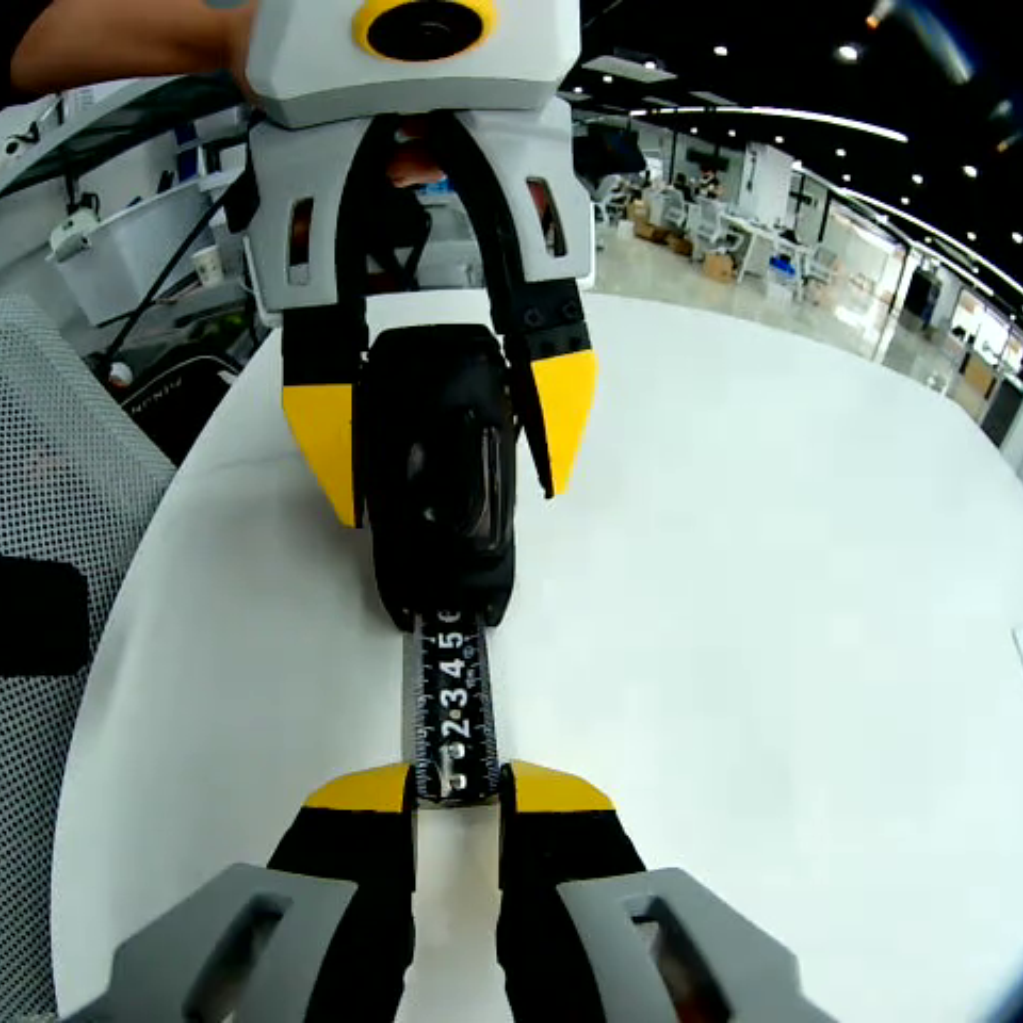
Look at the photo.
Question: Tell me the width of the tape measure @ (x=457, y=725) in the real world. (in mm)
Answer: About 23mm across.

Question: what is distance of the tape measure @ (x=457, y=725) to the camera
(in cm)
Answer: 12.4cm, roughly.

